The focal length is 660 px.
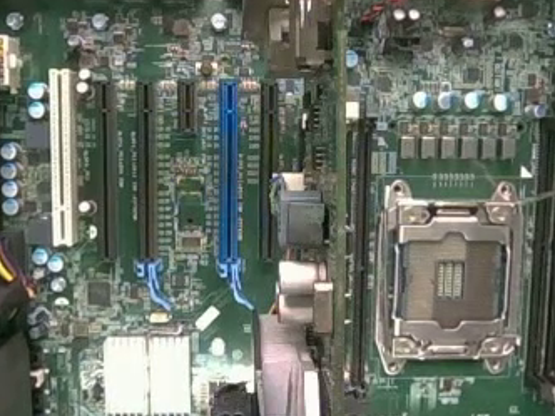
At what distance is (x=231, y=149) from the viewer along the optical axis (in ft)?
1.085

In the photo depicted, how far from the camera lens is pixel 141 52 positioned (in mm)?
325

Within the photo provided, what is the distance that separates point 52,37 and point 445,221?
0.218 m

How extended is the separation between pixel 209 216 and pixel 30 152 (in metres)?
0.095

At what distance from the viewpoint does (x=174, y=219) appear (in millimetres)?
334

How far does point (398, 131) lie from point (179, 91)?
4.42 inches

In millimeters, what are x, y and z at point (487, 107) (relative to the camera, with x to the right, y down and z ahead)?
(107, -51, 341)

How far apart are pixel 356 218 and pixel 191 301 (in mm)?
95

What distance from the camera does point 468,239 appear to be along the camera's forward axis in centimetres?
34.3

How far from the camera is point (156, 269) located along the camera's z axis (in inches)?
12.95

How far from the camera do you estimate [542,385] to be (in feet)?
1.136

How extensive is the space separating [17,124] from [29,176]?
2.6 cm

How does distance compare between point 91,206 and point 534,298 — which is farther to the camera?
point 534,298

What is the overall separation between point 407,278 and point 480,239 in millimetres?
42

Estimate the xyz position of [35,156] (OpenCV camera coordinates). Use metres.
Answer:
(-0.121, -0.026, 0.325)

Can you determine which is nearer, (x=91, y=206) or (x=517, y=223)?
(x=91, y=206)

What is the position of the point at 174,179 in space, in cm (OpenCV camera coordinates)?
(-5.2, -1.4, 33.2)

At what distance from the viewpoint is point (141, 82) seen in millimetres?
325

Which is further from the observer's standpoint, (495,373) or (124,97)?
(495,373)

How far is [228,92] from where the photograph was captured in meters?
0.327

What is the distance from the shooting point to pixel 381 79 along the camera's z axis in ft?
1.101
